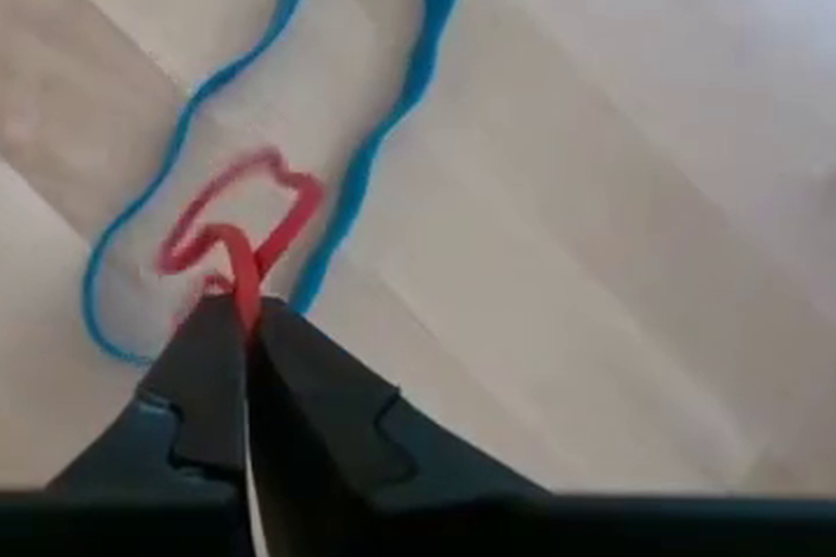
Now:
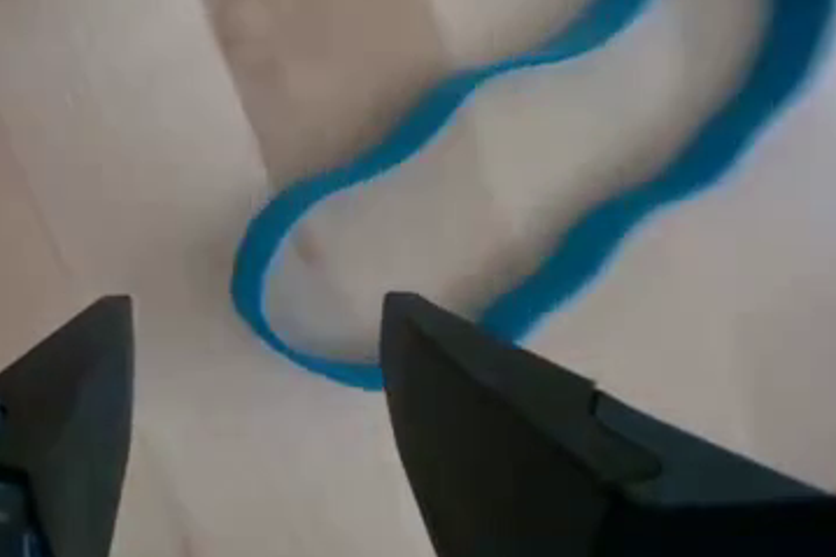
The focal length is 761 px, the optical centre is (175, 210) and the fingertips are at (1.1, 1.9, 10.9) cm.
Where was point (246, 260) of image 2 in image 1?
[88, 305]
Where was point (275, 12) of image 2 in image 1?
[33, 119]
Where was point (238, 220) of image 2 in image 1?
[73, 281]
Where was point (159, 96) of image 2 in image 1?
out of view
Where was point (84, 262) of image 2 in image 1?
out of view
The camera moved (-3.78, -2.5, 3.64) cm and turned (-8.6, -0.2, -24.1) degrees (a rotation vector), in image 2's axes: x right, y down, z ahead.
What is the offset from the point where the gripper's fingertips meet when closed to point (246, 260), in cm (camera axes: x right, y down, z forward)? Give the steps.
Match in image 1: (88, 305)
Lens distortion: small
With the camera's turn undone = (88, 305) rotated by (8.6, 0.2, 24.1) degrees = (84, 151)
Parallax in x = 84 − 246 = -162 px
Pixels from centre = 84 − 175 = -91 px
Depth = (focal length × move right − pixels from centre × move ahead) ÷ parallax = (761 × (-3.78) − (-91) × 3.64) ÷ (-162) = (-2876.58 − (-331.24)) ÷ (-162) = -2545.34 ÷ (-162) = 15.7 cm
Right of the camera = (x − centre x) × depth ÷ focal length = (246 − 175) × 15.7 ÷ 761 = 1.5 cm
Down from the camera = (y − centre y) × depth ÷ focal length = (260 − 210) × 15.7 ÷ 761 = 1.0 cm
From the fingertips = (right, down, depth) − fingertips = (1.5, 1.0, 15.7) − (1.1, 1.9, 10.9) = (0.4, -0.9, 4.8) cm
Between the fingers? no
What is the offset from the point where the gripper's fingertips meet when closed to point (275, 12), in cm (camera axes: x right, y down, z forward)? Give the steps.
Match in image 1: (33, 119)
Lens distortion: small
With the camera's turn undone = (33, 119) rotated by (8.6, 0.2, 24.1) degrees = (106, -48)
Parallax in x = 106 − 275 = -169 px
Pixels from centre = 106 − 175 = -69 px
Depth = (focal length × move right − pixels from centre × move ahead) ÷ parallax = (761 × (-3.78) − (-69) × 3.64) ÷ (-169) = (-2876.58 − (-251.16)) ÷ (-169) = -2625.42 ÷ (-169) = 15.5 cm
Right of the camera = (x − centre x) × depth ÷ focal length = (275 − 175) × 15.5 ÷ 761 = 2.0 cm
Down from the camera = (y − centre y) × depth ÷ focal length = (12 − 210) × 15.5 ÷ 761 = -4.0 cm
From the fingertips = (right, down, depth) − fingertips = (2.0, -4.0, 15.5) − (1.1, 1.9, 10.9) = (0.9, -5.9, 4.6) cm
Between the fingers? no
